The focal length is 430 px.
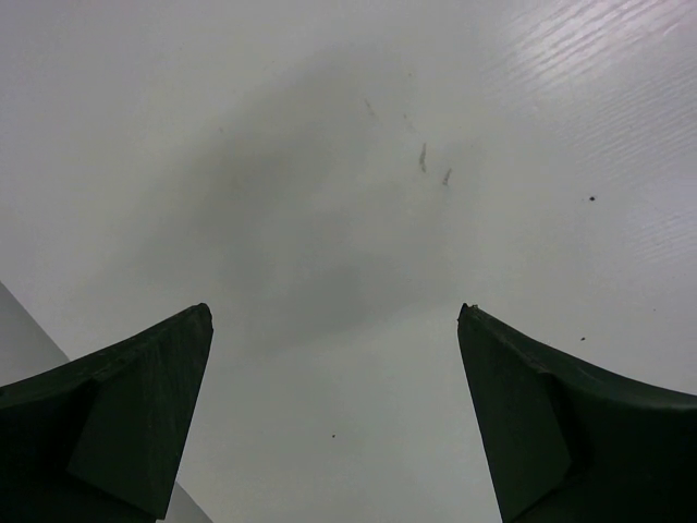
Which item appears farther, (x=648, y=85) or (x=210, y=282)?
(x=210, y=282)

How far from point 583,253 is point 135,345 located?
0.227m

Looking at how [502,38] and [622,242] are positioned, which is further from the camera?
[622,242]

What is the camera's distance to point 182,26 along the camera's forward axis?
236 mm

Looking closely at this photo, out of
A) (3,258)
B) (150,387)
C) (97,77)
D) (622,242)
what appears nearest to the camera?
(150,387)

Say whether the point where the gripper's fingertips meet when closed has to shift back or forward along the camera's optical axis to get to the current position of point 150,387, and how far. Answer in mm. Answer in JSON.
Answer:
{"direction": "back", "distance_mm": 44}

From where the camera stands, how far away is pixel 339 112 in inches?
9.30

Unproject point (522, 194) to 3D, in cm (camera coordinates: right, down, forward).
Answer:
(9.3, -3.7, 23.2)

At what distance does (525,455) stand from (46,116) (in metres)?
0.333

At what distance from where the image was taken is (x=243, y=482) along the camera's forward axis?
387 mm

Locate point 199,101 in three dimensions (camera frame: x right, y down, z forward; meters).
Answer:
(-0.091, -0.095, 0.251)

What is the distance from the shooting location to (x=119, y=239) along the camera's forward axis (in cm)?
30.6

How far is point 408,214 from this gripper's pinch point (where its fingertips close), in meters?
0.118

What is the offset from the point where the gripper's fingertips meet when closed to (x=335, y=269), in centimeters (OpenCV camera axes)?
(-0.4, -1.4, 12.7)

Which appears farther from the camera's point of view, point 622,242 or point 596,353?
point 596,353

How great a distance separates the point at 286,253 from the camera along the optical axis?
0.917 ft

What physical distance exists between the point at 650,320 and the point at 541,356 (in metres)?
0.198

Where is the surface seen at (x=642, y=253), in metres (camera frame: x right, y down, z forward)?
(0.158, -0.005, 0.231)

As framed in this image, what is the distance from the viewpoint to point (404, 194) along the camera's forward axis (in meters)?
0.246

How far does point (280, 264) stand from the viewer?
284 millimetres

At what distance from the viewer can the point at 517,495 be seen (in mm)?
98

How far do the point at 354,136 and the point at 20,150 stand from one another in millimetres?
239

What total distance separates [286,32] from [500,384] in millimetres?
206

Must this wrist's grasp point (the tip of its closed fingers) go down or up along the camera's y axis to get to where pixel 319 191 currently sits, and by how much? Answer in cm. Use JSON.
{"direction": "up", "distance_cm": 6.1}

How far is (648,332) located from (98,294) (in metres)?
0.383

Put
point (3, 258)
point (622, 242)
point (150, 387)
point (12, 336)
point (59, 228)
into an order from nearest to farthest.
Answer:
point (150, 387) < point (622, 242) < point (59, 228) < point (3, 258) < point (12, 336)

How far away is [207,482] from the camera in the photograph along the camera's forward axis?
399 mm
